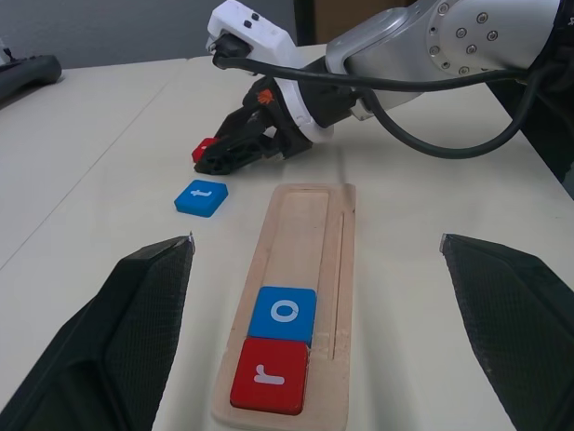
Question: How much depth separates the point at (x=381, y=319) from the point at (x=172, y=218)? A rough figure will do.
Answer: The point at (x=172, y=218) sits 9cm further back.

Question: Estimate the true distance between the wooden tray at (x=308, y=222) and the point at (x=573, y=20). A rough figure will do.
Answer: Straight line: 20cm.

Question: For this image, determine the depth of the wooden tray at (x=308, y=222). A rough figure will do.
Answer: About 27cm from the camera.

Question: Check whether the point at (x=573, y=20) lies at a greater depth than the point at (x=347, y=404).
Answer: yes

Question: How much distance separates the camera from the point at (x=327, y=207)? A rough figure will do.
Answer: The point at (x=327, y=207) sits about 28cm away.

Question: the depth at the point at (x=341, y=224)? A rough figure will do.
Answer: About 26cm.

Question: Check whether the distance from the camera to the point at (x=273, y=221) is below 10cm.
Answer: no

